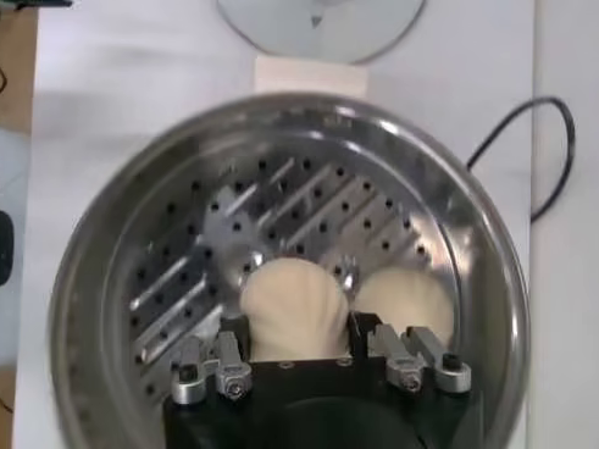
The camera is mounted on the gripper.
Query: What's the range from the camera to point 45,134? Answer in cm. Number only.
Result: 43.2
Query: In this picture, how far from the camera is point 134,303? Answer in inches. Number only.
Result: 11.5
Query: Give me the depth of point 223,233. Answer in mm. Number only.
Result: 307
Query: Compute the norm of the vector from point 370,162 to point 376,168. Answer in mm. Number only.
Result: 7
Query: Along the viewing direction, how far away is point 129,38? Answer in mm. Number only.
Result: 448
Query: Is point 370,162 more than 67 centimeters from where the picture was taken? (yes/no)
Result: No
